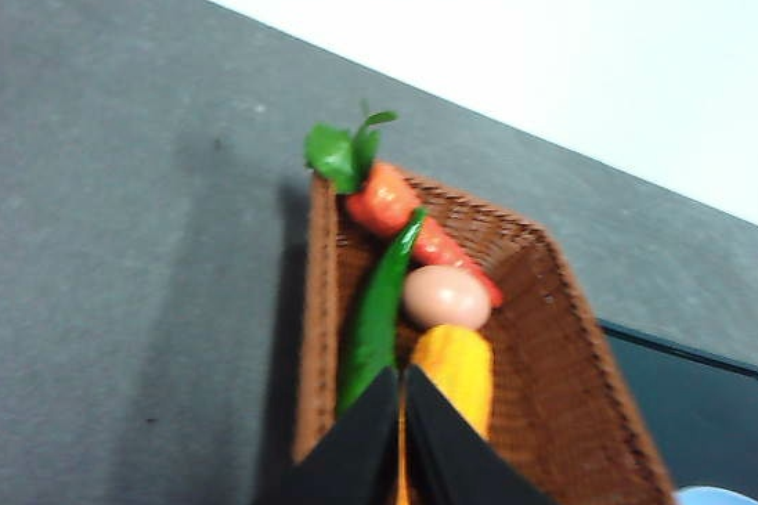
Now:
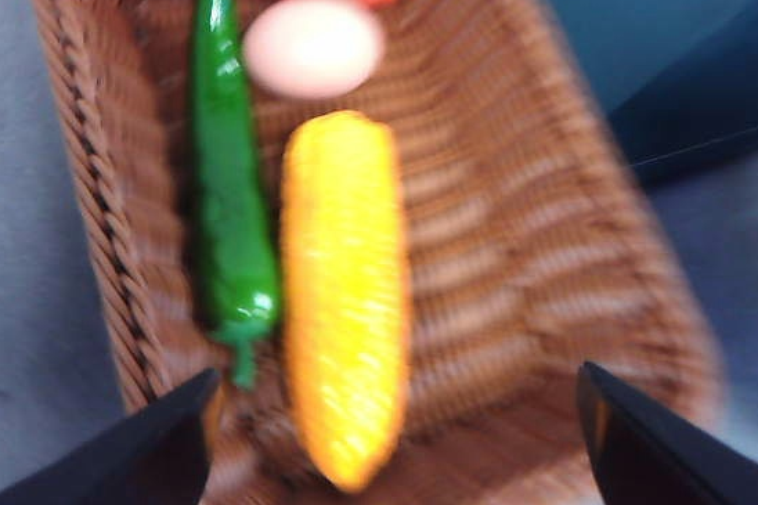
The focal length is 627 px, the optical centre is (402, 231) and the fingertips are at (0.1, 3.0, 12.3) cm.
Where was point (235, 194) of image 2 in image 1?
[380, 347]
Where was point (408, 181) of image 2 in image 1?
[494, 396]
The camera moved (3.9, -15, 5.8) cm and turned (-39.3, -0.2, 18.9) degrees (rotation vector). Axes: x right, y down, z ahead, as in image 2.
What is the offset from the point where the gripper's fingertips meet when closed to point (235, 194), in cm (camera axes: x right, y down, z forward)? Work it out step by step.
In image 1: (380, 347)
Lens distortion: small
Without the rotation = (380, 347) rotated by (39.3, 0.2, -18.9) degrees = (344, -104)
Disparity in y = -104 − 194 = -298 px
Pixels from centre = -104 − 231 = -335 px
Depth = (focal length × move down − pixels from centre × move ahead) ÷ disparity = (627 × (-15) − (-335) × 5.8) ÷ (-298) = (-9405 − (-1943)) ÷ (-298) = -7462 ÷ (-298) = 25.0 cm
Right of the camera = (x − centre x) × depth ÷ focal length = (235 − 402) × 25.0 ÷ 627 = -6.7 cm
Down from the camera = (y − centre y) × depth ÷ focal length = (194 − 231) × 25.0 ÷ 627 = -1.5 cm
Offset = (right, down, depth) − fingertips = (-6.7, -1.5, 25.0) − (0.1, 3.0, 12.3) = (-6.8, -4.5, 12.7) cm
Would closing now pinch that exact spot? no
